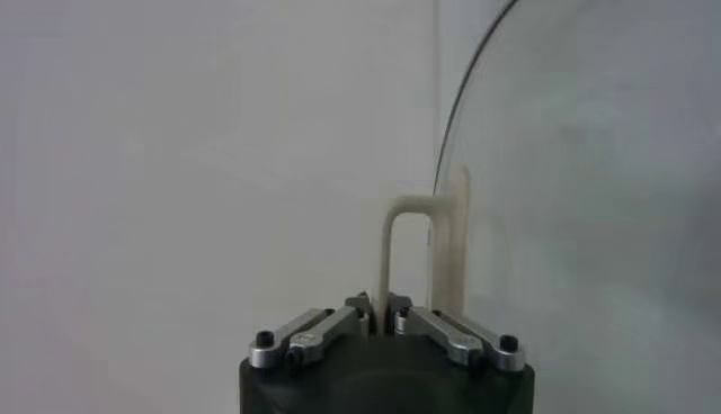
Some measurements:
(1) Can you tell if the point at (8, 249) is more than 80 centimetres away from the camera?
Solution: No
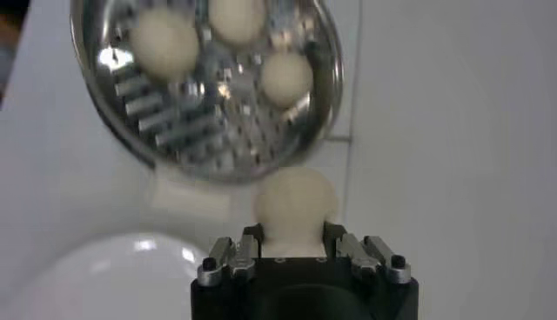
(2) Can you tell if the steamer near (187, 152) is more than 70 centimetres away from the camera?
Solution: No
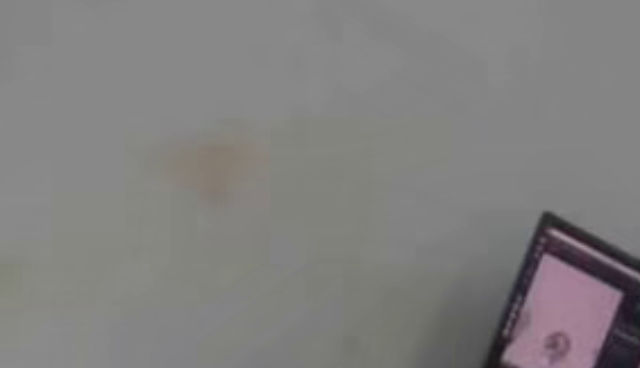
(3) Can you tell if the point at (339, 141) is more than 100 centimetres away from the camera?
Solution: No
